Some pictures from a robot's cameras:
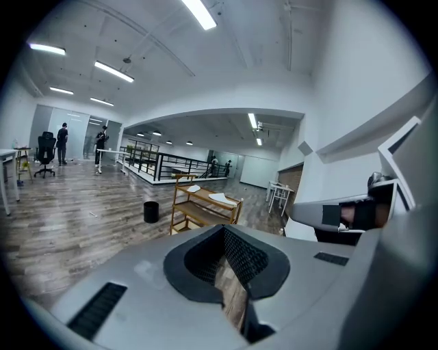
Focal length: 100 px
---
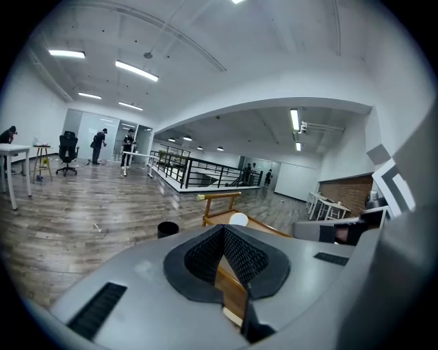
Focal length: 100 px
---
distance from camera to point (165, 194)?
About 2.32 m from the camera.

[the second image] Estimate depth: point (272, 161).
It's roughly 5.52 m from the lens.

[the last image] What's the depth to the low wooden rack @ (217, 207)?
Approximately 2.41 m.

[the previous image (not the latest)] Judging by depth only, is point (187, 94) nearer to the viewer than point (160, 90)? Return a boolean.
true

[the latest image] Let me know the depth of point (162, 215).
Somewhere near 1.47 m.

